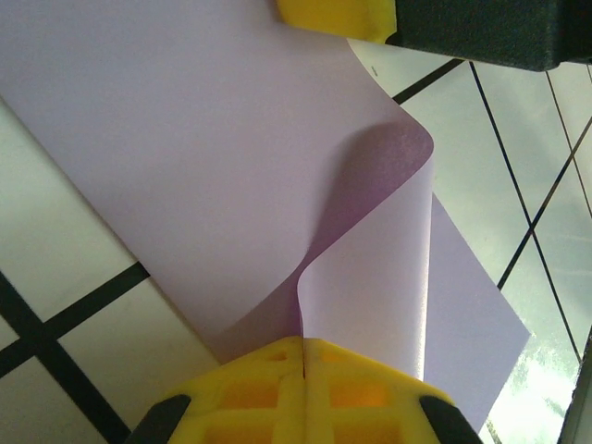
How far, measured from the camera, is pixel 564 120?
10.02 inches

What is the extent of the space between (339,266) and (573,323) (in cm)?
20.4

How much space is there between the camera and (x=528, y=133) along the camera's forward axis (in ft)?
0.697

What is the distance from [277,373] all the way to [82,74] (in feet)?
0.237

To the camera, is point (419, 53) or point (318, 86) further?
point (419, 53)

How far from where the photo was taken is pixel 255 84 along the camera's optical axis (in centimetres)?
9.8

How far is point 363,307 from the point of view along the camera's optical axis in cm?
11.1

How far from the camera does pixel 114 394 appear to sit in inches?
2.83

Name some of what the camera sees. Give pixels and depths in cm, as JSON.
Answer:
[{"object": "paper", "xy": [203, 166], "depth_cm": 8.7}]

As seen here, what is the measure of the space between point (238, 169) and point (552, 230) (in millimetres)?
214

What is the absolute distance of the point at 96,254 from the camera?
7.2 cm

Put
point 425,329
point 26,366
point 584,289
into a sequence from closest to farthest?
point 26,366 → point 425,329 → point 584,289

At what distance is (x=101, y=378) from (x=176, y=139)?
53mm

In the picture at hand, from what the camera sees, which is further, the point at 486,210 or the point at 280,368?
the point at 486,210

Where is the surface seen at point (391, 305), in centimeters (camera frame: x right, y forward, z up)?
(3.1, 11.8, -2.6)

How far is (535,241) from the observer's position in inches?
7.97

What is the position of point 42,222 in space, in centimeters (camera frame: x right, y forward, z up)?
(-4.7, 6.7, 0.0)

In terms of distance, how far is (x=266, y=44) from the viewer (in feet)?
0.338
